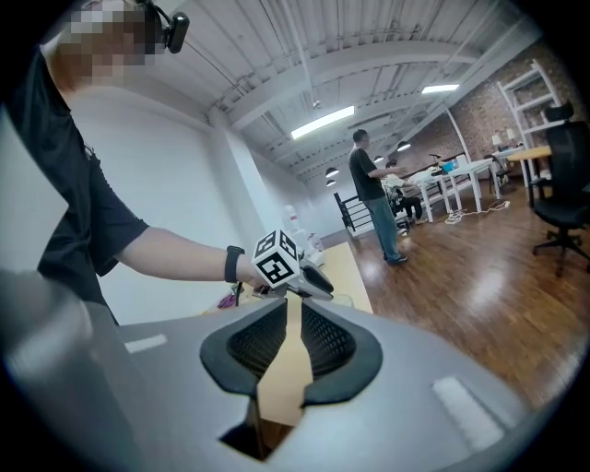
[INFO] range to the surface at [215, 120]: 1.37 m
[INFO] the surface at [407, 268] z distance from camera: 1.35 m
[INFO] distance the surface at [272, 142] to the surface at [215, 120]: 1.79 m
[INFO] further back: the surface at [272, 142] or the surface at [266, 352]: the surface at [272, 142]
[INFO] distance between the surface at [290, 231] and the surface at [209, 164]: 1.45 m
